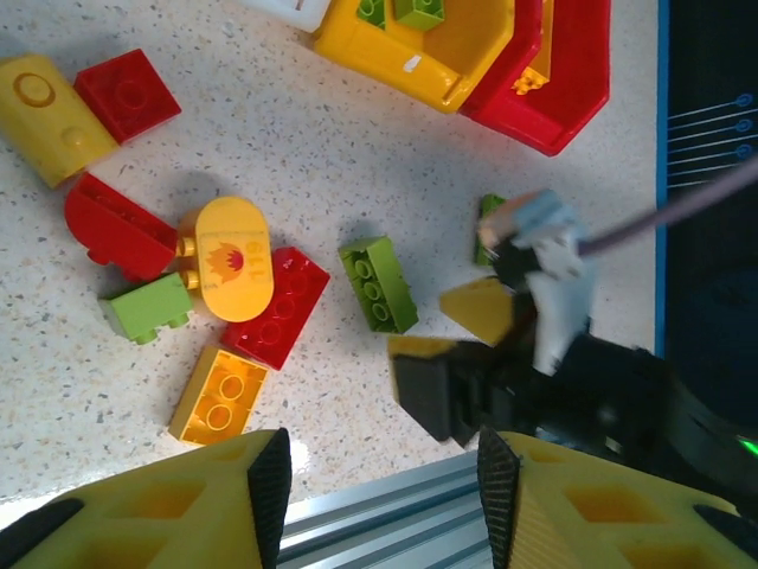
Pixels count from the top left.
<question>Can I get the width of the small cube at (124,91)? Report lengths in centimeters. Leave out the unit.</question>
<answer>3.3</answer>
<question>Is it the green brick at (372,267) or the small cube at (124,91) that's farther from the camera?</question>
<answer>green brick</answer>
